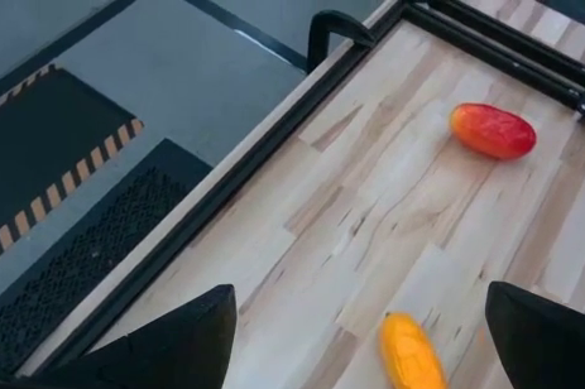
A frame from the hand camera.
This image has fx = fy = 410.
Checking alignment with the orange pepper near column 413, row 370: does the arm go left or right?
right
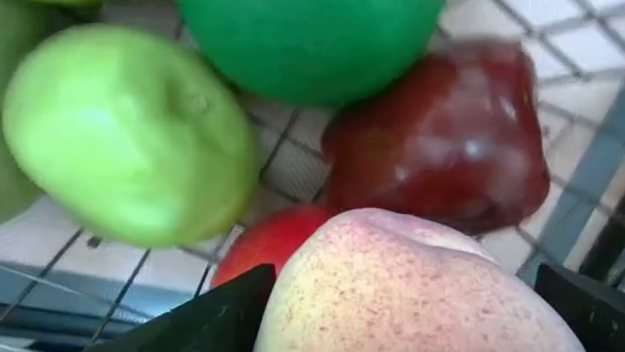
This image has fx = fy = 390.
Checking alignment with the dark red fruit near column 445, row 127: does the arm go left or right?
right
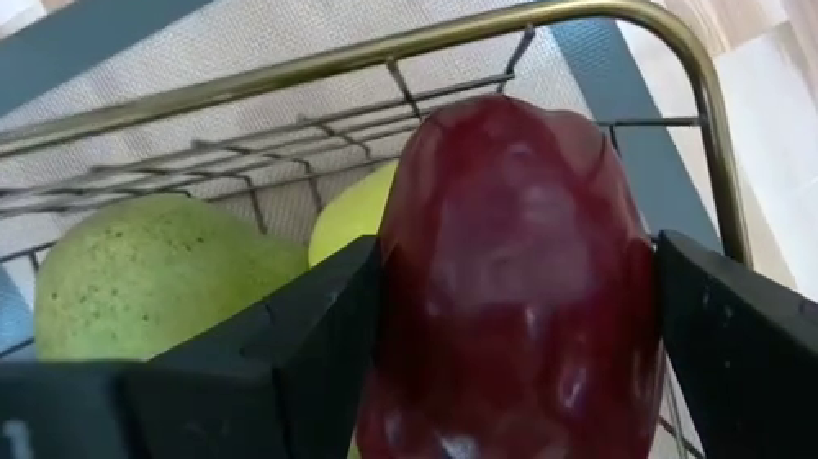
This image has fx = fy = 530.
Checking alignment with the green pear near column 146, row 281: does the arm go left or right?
left
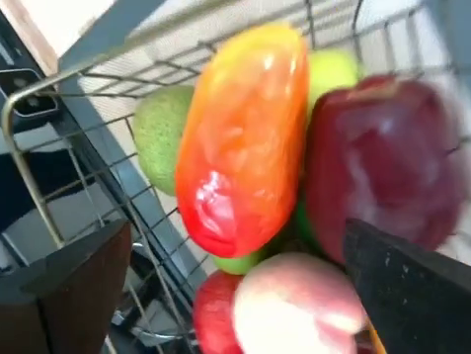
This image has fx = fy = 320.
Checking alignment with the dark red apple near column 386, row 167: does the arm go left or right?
right
